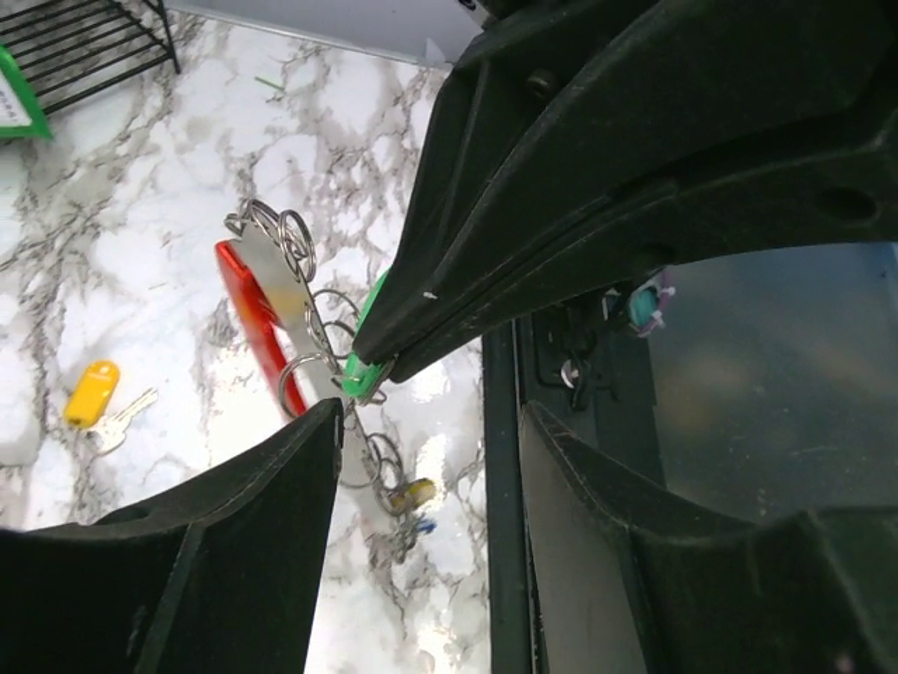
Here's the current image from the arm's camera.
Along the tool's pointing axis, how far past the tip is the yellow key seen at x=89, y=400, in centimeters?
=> 12.2 cm ahead.
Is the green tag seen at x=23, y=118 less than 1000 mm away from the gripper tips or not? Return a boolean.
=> true
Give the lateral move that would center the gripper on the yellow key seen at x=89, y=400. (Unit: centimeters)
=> Something like 23.6 cm left.
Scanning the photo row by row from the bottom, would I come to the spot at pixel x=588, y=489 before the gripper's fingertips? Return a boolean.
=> True.
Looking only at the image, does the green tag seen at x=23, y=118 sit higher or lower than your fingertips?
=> The green tag seen at x=23, y=118 is higher in the image.
